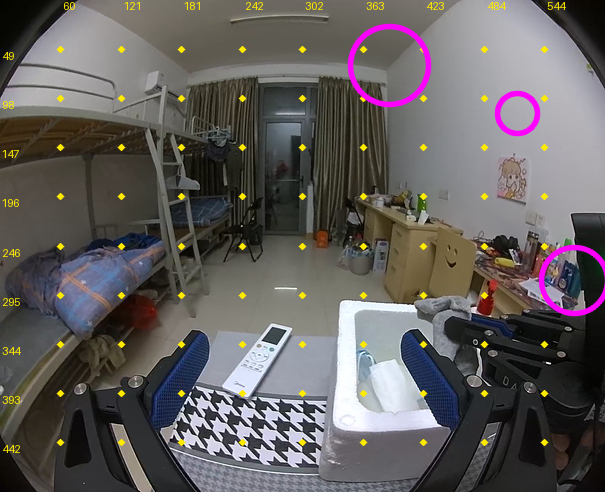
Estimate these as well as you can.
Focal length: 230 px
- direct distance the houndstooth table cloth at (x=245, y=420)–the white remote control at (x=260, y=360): 0.1m
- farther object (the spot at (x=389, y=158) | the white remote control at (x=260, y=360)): the spot at (x=389, y=158)
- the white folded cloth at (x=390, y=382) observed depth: 0.2m
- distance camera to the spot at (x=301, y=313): 1.7m
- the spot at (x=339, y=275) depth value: 2.4m
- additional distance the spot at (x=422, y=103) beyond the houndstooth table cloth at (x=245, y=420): 1.6m
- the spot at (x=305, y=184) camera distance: 3.4m
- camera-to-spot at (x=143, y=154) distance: 2.1m
